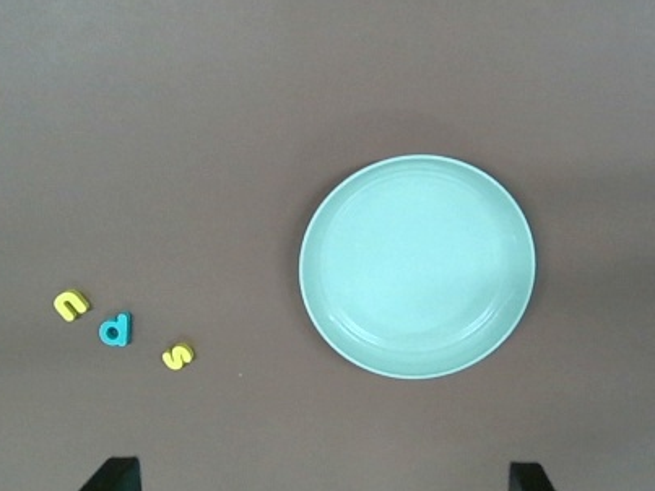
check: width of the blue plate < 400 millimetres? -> yes
